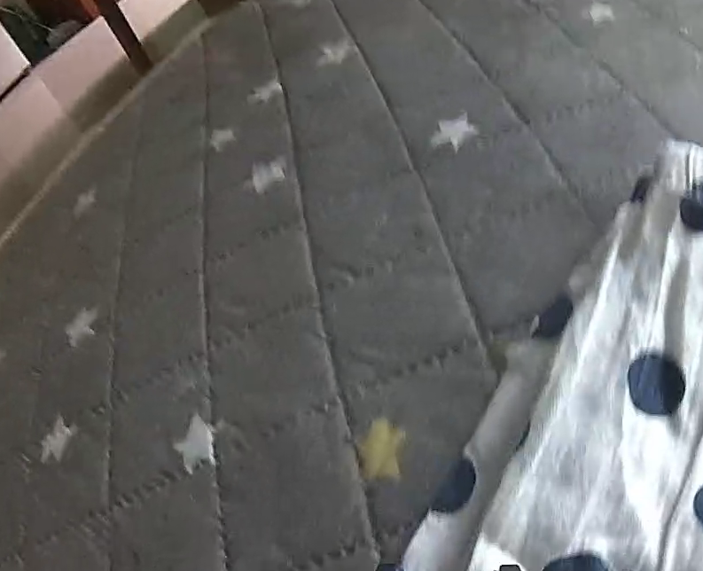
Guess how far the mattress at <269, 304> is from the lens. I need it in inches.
11.8 in or so.

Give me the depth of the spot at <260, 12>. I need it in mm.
The depth is 595 mm.

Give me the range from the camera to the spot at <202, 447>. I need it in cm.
Approximately 26.0 cm.

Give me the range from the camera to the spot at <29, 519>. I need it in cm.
Roughly 27.2 cm from the viewpoint.

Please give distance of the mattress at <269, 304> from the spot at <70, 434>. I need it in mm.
It comes to 117 mm.

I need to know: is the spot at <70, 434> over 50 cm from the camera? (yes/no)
No

